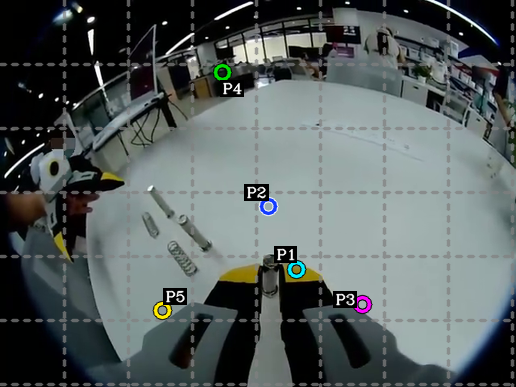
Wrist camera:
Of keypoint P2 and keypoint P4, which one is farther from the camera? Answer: keypoint P4
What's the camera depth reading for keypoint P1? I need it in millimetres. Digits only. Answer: 94
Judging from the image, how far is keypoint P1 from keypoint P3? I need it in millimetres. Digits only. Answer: 96
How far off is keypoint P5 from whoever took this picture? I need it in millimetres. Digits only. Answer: 131
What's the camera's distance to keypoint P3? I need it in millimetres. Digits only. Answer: 115
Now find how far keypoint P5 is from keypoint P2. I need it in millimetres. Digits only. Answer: 191
